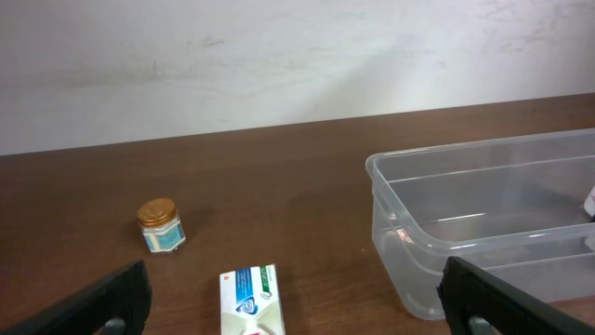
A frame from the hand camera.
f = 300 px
1. If the jar at [158, 219] were pushed a little toward the right edge of the frame, would it get farther from the centre?
no
2. Is the left half of the image free of the jar at [158, 219]?
no
3. If the container at [480, 200] were knocked straight sideways toward the farther of the photo's left and right edges, which edge would it head for, left or right?
left
